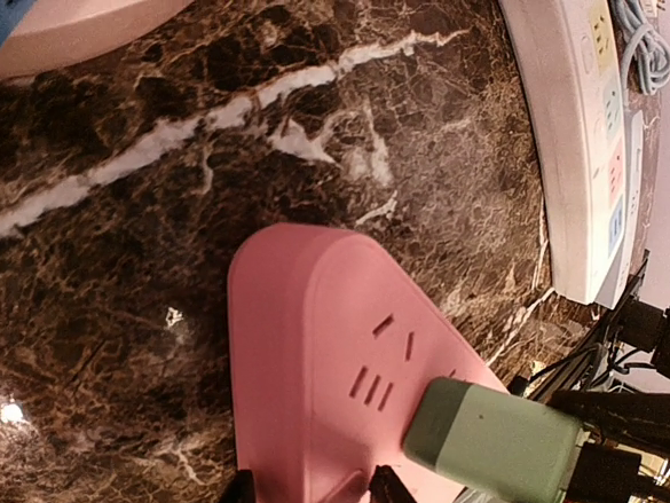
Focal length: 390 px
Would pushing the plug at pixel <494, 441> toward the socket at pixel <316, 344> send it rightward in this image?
no

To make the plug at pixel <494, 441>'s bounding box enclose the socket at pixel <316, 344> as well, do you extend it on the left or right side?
left

